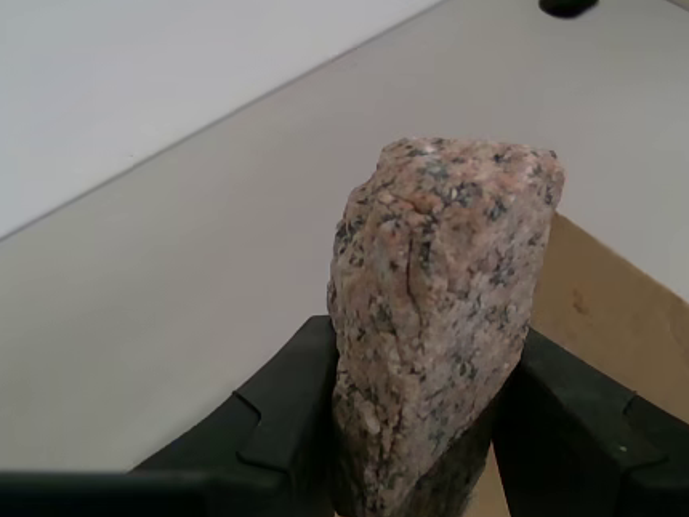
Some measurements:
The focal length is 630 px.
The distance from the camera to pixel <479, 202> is 2.8 inches.
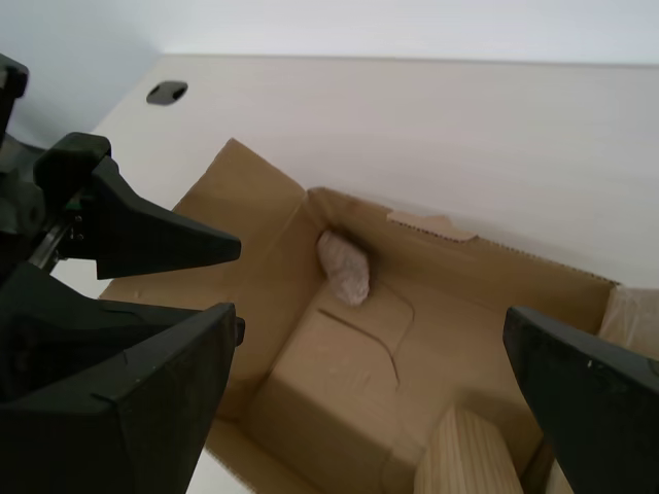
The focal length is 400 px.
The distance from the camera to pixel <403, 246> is 13.3 inches.
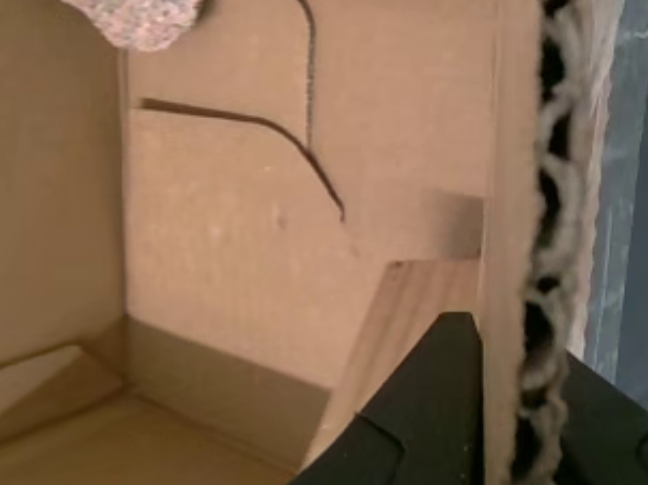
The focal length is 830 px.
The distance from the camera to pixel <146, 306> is 13.6 inches.
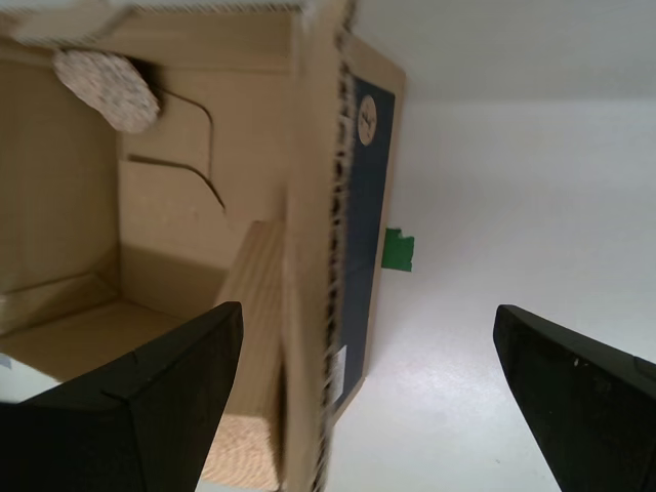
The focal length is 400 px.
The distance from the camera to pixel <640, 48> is 7.1 inches.
